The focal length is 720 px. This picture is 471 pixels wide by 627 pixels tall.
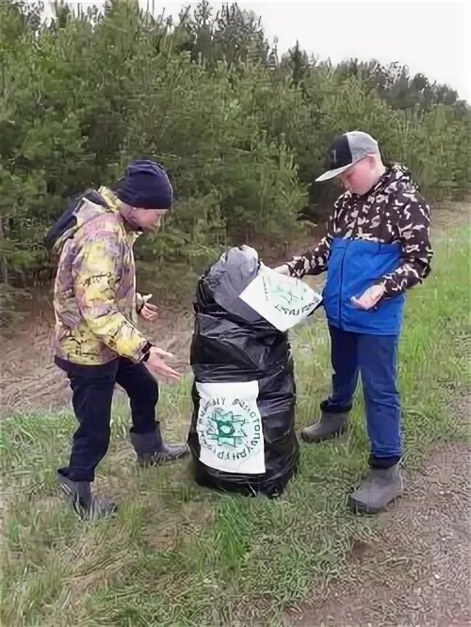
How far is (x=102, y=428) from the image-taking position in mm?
2574

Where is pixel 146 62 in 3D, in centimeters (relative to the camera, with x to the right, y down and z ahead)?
(-67, -188, 539)

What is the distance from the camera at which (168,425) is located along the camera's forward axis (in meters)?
3.44

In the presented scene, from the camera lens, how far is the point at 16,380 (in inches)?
194

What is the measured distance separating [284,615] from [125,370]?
1.10 m

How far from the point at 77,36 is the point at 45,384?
2.70 meters

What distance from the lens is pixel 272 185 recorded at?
6.55m

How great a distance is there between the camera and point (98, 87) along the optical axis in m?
5.38

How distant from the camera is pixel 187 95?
18.2 feet

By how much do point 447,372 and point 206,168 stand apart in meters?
2.77

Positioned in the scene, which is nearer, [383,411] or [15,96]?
[383,411]

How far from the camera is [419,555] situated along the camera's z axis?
2.49 m

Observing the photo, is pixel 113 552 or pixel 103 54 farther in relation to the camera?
pixel 103 54

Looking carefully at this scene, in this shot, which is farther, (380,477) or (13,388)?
(13,388)

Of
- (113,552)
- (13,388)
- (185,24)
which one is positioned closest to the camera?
(113,552)

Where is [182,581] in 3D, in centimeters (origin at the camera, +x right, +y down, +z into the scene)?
(-17, 86, 231)

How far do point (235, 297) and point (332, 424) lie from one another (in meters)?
0.92

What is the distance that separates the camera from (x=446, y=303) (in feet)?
17.1

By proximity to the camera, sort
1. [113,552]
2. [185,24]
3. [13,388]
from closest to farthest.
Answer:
1. [113,552]
2. [13,388]
3. [185,24]

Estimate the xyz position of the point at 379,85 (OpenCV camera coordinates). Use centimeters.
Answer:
(203, -323, 1018)

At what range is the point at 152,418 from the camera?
2986mm

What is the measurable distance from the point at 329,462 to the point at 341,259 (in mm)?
865

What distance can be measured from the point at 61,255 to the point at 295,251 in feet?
17.4
